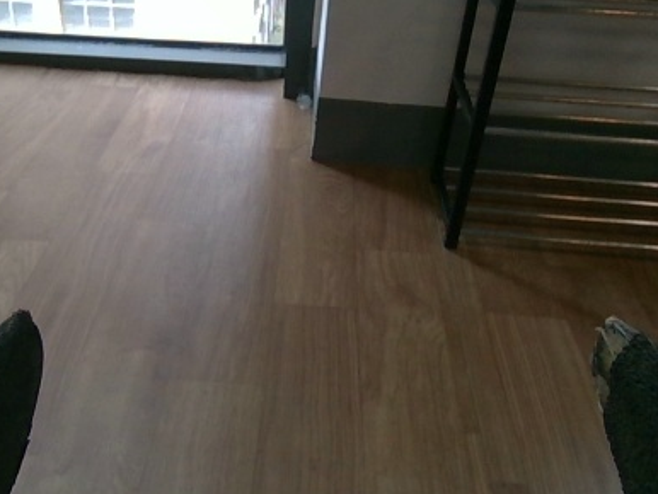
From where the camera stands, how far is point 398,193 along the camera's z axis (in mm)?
1028

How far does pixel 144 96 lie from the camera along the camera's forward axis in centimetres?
126.2

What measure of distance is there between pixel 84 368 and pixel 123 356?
4.3 centimetres

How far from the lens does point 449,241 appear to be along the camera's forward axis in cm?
92.6

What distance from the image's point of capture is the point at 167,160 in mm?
1071

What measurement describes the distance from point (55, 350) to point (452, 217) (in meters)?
0.52

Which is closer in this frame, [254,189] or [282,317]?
[282,317]

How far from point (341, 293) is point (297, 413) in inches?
7.30

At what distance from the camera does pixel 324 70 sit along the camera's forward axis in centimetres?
103.1

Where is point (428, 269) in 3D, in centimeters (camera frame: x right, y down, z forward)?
(12.4, 2.8, 88.7)

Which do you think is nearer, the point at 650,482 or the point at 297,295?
the point at 650,482

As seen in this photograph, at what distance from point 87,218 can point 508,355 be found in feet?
1.88

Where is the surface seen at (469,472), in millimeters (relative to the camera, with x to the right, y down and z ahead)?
(128, 208, 665)

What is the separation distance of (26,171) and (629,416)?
106.8 cm

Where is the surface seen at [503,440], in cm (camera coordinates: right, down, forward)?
(16.6, 18.5, 69.4)

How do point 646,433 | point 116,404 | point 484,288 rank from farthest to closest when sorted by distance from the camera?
point 484,288 → point 116,404 → point 646,433

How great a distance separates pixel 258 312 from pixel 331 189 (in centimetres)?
28.9

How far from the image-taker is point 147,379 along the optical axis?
71.3 cm

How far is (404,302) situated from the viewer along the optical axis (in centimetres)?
83.7

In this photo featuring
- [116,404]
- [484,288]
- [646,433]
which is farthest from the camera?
[484,288]

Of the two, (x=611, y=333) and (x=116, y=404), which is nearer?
(x=611, y=333)

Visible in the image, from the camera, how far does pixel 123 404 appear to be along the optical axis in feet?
2.25

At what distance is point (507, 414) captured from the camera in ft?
2.36
